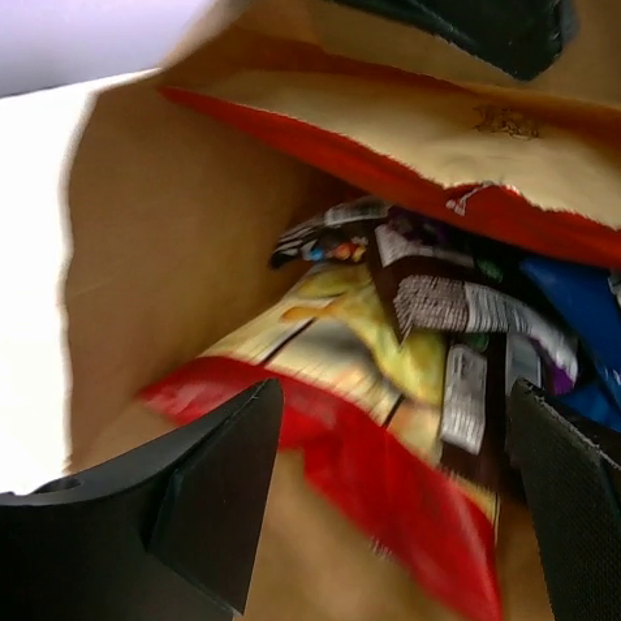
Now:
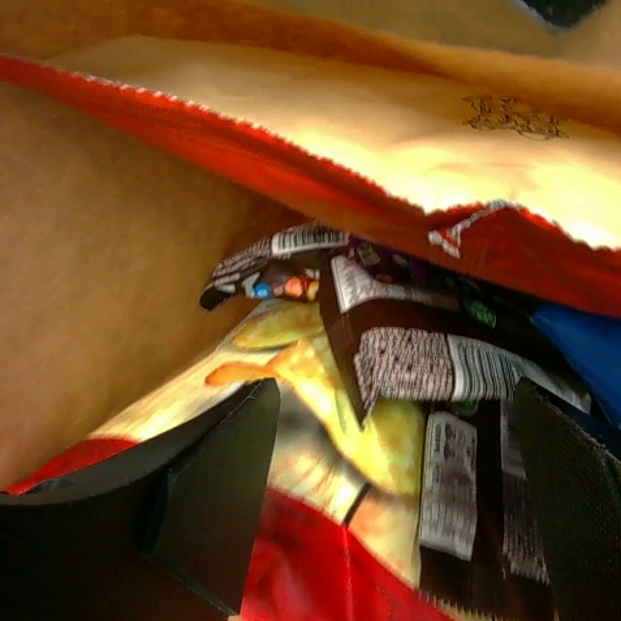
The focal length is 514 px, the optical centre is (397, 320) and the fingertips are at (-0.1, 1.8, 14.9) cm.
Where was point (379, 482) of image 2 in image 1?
[411, 394]
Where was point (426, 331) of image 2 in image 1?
[448, 279]
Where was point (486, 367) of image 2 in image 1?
[492, 307]
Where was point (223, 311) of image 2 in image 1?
[286, 270]
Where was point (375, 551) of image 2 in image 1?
[408, 444]
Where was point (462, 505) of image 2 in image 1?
[473, 414]
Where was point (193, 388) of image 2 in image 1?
[272, 323]
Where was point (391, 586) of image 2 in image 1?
[419, 470]
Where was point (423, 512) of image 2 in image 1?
[444, 417]
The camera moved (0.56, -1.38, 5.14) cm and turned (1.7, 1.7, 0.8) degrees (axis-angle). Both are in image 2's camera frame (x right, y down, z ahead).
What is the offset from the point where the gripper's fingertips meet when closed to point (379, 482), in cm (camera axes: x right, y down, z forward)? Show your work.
Match in image 1: (411, 394)
Lens distortion: small
Corrected for the turn = (411, 394) rotated by (-1.7, -1.7, -0.8) degrees = (397, 410)
Parallax in y = 410 - 482 = -72 px
Pixels from centre = 410 - 320 = 90 px
Depth = (focal length * move down - pixels from centre * move ahead) / parallax = (514 * (-1.38) - 90 * 5.14) / (-72) = (-709.32 - 462.6) / (-72) = -1171.92 / (-72) = 16.3 cm
Right of the camera = (x - centre x) * depth / focal length = (379 - 397) * 16.3 / 514 = -0.6 cm
Down from the camera = (y - centre y) * depth / focal length = (482 - 320) * 16.3 / 514 = 5.1 cm
Offset = (right, down, depth) - fingertips = (-0.6, 5.1, 16.3) - (-0.1, 1.8, 14.9) = (-0.5, 3.3, 1.4) cm
If I closed now, would that point be between the fingertips? no
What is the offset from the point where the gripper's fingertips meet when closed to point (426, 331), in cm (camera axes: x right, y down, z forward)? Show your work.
Match in image 1: (448, 279)
Lens distortion: small
Corrected for the turn = (448, 279) rotated by (-1.7, -1.7, -0.8) degrees = (432, 294)
Parallax in y = 294 - 331 = -37 px
Pixels from centre = 294 - 320 = -26 px
Depth = (focal length * move down - pixels from centre * move ahead) / parallax = (514 * (-1.38) - (-26) * 5.14) / (-37) = (-709.32 - (-133.64)) / (-37) = -575.68 / (-37) = 15.6 cm
Right of the camera = (x - centre x) * depth / focal length = (426 - 397) * 15.6 / 514 = 0.9 cm
Down from the camera = (y - centre y) * depth / focal length = (331 - 320) * 15.6 / 514 = 0.3 cm
Offset = (right, down, depth) - fingertips = (0.9, 0.3, 15.6) - (-0.1, 1.8, 14.9) = (1.0, -1.5, 0.7) cm
If I closed now, would that point be between the fingertips? maybe
